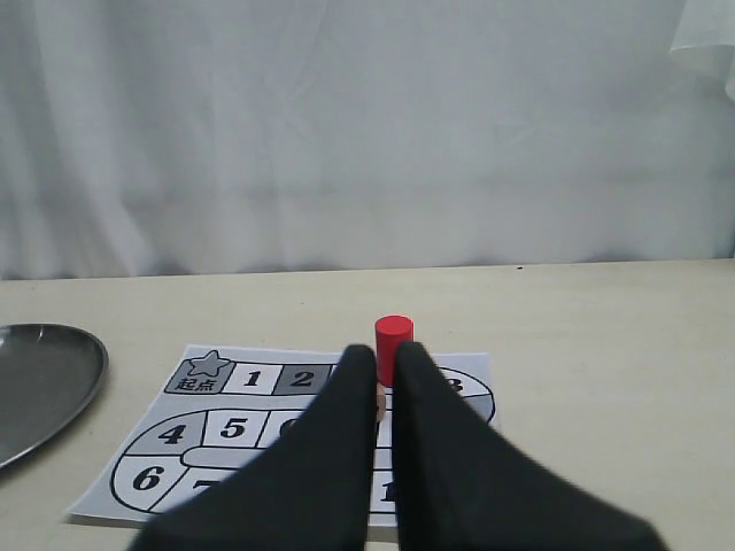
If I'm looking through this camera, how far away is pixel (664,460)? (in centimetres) 40.5
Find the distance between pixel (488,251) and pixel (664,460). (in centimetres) 35.7
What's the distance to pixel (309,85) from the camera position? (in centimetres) 65.0
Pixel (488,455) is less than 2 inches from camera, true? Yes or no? no
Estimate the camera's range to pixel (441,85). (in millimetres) 644
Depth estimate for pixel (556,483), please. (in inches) 2.6
